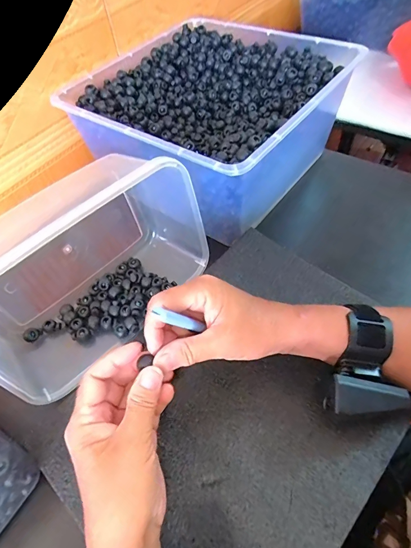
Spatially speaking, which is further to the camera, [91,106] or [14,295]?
[91,106]

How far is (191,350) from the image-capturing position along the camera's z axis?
0.862 ft

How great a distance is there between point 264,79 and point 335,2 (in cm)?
36.4

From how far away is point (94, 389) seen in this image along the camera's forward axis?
25.5 centimetres

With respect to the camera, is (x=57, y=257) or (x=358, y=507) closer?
(x=358, y=507)

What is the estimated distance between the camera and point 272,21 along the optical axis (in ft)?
2.48

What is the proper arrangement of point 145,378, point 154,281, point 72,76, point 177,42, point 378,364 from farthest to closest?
point 177,42, point 72,76, point 154,281, point 378,364, point 145,378

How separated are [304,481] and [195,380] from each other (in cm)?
12.5

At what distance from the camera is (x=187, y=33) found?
53.5 centimetres

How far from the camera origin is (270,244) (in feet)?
1.37

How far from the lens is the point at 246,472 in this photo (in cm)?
28.7

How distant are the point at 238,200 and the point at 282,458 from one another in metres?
0.25

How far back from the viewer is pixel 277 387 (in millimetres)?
326

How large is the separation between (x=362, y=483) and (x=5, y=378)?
306mm

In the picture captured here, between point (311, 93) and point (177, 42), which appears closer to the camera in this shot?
point (311, 93)

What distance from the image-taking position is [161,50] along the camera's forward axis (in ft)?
1.70

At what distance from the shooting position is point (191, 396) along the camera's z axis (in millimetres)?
326

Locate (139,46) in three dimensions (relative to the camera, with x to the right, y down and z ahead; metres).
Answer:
(-0.097, -0.334, 0.502)

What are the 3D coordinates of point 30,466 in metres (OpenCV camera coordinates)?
(-0.150, 0.164, 0.292)

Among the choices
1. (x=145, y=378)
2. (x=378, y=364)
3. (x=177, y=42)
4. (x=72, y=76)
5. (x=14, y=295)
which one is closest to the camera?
(x=145, y=378)

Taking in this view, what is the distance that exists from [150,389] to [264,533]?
0.14 metres

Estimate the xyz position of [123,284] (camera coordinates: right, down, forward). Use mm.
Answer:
(-98, 13, 408)

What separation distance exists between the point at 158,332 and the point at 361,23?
75.9 cm
